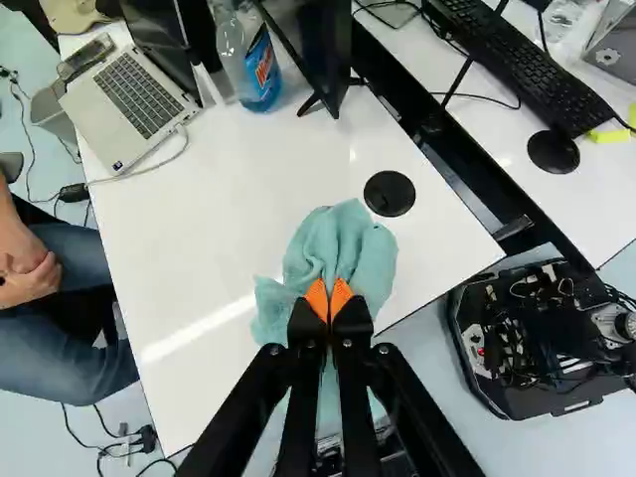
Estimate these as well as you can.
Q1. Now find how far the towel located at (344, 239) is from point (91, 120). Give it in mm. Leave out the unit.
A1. 670

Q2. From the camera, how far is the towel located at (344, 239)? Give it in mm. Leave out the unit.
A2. 212

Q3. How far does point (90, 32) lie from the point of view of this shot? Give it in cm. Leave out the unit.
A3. 61.2

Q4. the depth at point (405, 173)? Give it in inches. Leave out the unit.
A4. 17.0

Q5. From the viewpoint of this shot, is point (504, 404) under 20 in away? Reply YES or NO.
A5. NO

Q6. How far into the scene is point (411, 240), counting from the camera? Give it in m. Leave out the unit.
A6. 0.397

